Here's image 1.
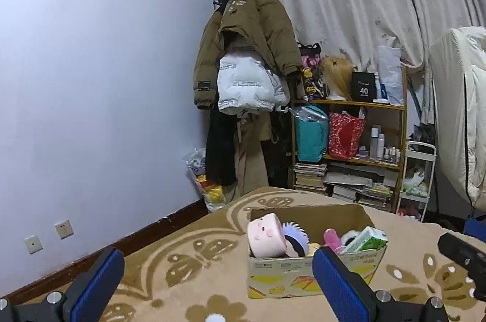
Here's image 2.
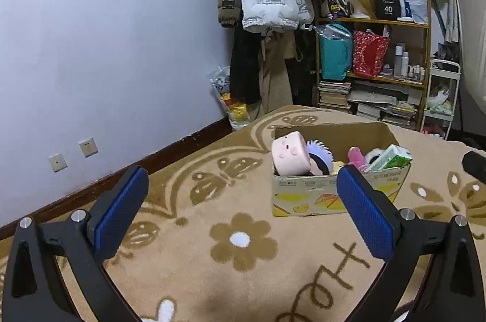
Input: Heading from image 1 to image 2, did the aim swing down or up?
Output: Down
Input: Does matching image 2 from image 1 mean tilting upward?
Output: No
